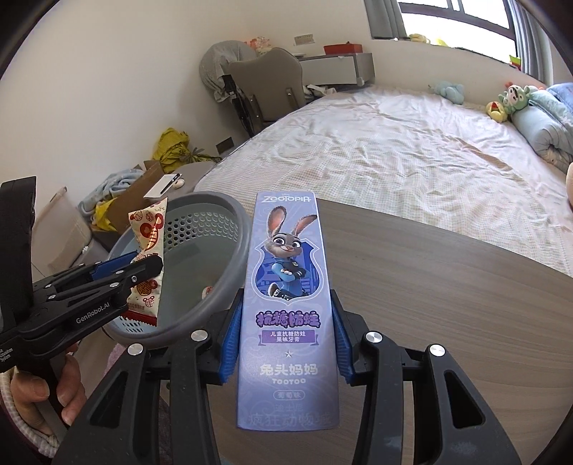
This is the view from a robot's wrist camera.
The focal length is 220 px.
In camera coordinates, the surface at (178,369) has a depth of 5.5 centimeters.
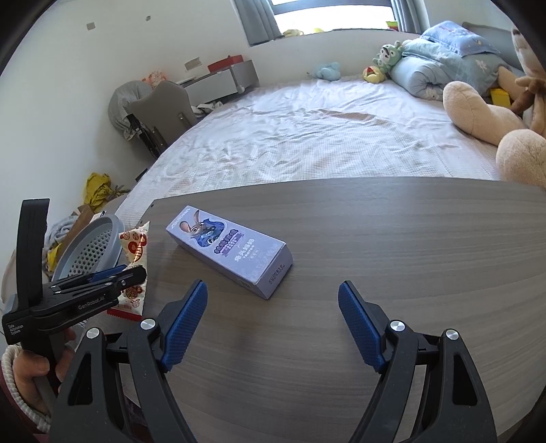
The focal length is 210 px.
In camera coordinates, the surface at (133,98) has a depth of 105.5 centimeters.
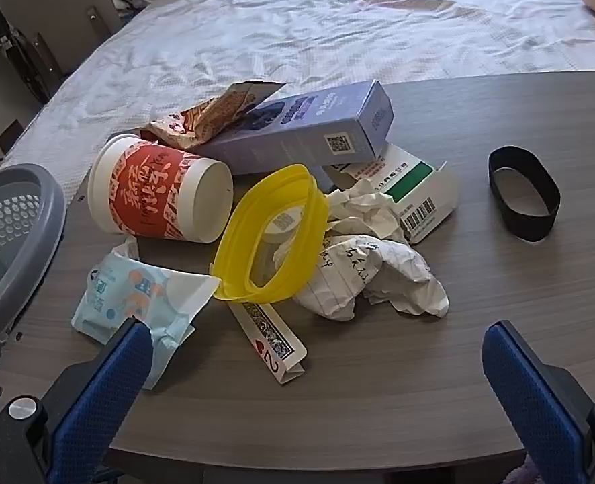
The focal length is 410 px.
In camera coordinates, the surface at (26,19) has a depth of 109.3 centimeters.
